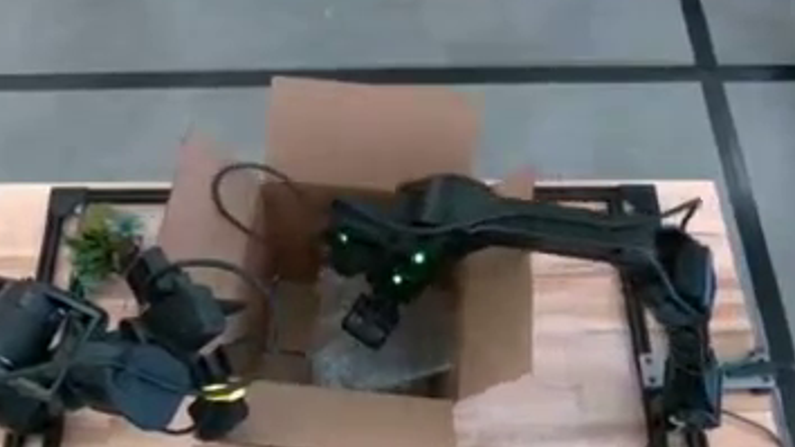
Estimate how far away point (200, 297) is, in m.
0.601
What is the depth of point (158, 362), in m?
0.534
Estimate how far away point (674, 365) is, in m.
0.858
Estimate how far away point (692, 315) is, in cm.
70.5
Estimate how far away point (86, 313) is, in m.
0.557
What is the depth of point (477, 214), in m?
0.700
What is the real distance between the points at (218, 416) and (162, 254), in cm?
16.0
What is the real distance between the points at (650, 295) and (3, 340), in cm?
57.9
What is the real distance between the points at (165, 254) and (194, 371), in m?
0.112
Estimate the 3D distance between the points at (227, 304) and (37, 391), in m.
0.219
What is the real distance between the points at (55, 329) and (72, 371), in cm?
4.1
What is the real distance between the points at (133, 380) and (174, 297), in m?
0.101
